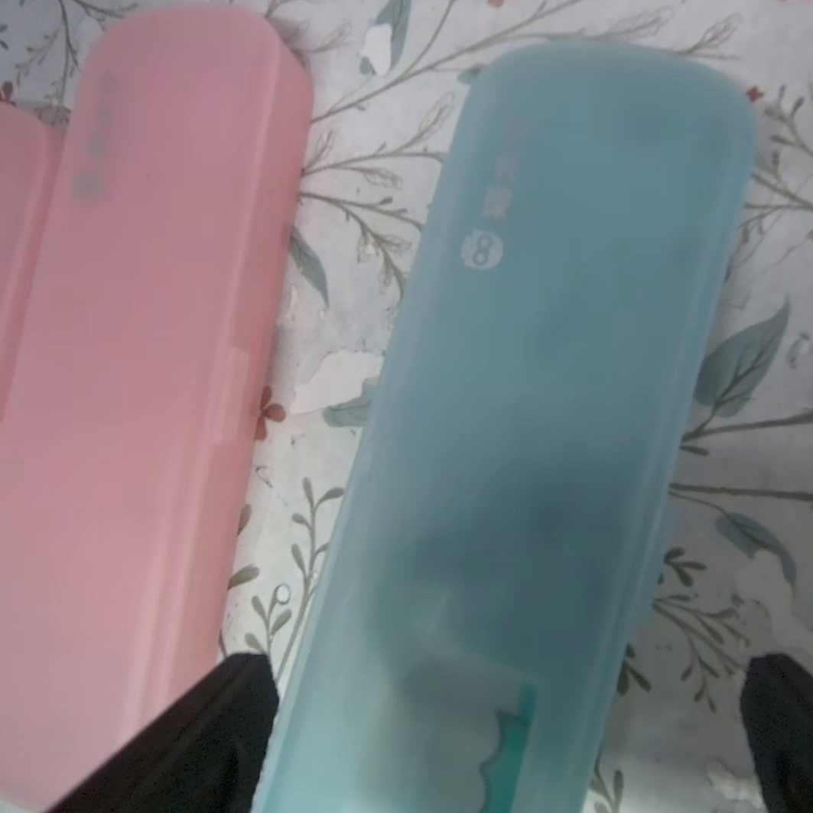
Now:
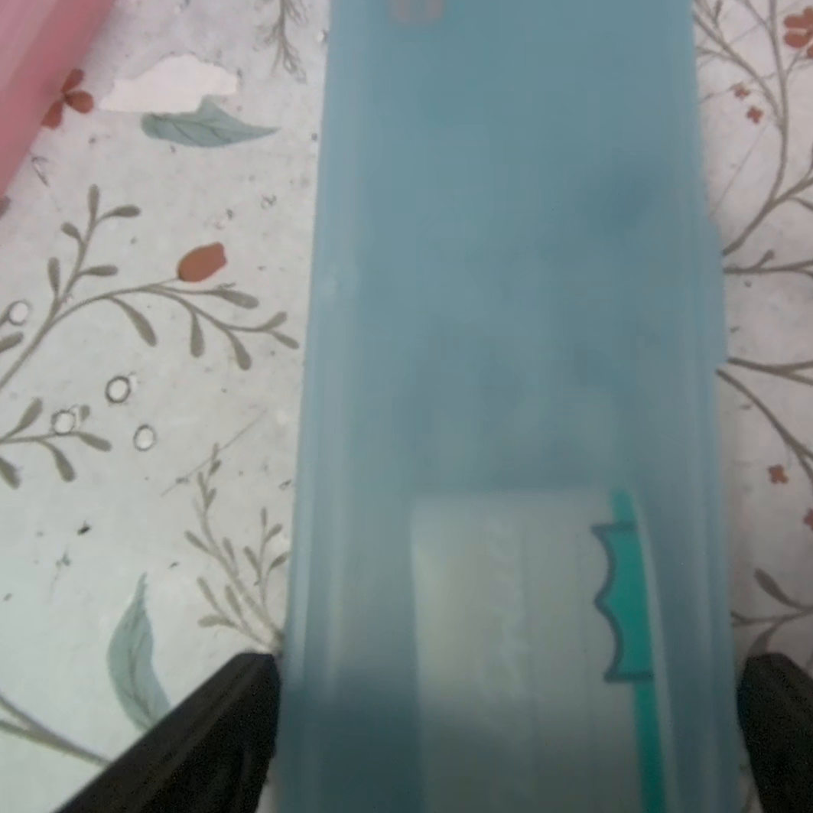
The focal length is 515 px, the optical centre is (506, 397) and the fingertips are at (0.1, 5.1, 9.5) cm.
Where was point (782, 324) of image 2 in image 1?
out of view
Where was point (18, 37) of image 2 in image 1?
[232, 394]
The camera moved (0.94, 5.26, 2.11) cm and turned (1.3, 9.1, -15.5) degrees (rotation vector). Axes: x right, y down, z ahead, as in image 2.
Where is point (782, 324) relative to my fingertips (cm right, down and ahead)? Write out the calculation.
Same point in image 1: out of view, so can't triangulate
Depth ≈ 11.3 cm
Right of the camera = (x - centre x) · depth / focal length = (782 - 506) · 11.3 / 515 = 6.1 cm
Down from the camera = (y - centre y) · depth / focal length = (324 - 397) · 11.3 / 515 = -1.6 cm
Offset = (right, down, depth) - fingertips = (6.1, -1.6, 11.3) - (0.1, 5.1, 9.5) = (6.0, -6.7, 1.8) cm
Between the fingers? no
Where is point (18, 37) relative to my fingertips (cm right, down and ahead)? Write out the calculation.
Same point in image 1: (232, 394)
Lens distortion: small, but non-square pixels can throw off triangulation
Depth ≈ 11.5 cm
Right of the camera ≈ -11.0 cm
Down from the camera ≈ -7.5 cm
Offset = (right, down, depth) - fingertips = (-11.0, -7.5, 11.5) - (0.1, 5.1, 9.5) = (-11.1, -12.6, 2.0) cm
Between the fingers? no
